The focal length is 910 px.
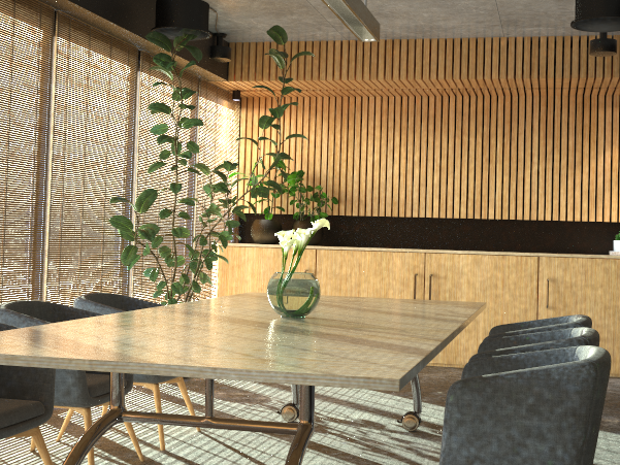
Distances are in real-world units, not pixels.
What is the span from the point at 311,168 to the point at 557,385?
303 inches

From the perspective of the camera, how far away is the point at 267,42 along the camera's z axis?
997cm

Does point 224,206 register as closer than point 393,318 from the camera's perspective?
No

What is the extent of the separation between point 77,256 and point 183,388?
1.81m

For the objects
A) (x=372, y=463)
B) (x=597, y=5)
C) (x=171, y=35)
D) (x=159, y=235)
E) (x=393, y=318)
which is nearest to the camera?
(x=393, y=318)

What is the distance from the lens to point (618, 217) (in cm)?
1028

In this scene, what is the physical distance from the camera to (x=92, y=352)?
335 cm

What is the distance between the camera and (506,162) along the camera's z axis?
34.2 ft

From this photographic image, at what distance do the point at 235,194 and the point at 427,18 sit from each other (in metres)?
3.62

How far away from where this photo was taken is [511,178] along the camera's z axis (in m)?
10.4

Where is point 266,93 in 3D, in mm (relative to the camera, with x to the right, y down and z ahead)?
(-513, -1654, 10832)

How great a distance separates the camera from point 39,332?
394cm

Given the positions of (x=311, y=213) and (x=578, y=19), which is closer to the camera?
(x=578, y=19)

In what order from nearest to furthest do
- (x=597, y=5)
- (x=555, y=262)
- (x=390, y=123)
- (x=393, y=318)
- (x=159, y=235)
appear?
(x=393, y=318)
(x=597, y=5)
(x=159, y=235)
(x=555, y=262)
(x=390, y=123)

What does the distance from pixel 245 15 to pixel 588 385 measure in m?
6.23

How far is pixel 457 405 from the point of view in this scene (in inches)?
140

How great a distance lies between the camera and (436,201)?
10.6 m

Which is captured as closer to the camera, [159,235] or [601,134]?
[159,235]

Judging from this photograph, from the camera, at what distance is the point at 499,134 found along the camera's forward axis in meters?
10.4

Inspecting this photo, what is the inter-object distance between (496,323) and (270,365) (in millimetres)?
7062

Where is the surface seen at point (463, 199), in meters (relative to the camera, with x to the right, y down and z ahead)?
(1.78, -0.38, 10.53)

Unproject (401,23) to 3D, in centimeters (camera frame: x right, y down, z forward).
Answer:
(90, -205, 889)

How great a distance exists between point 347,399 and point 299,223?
3178 mm
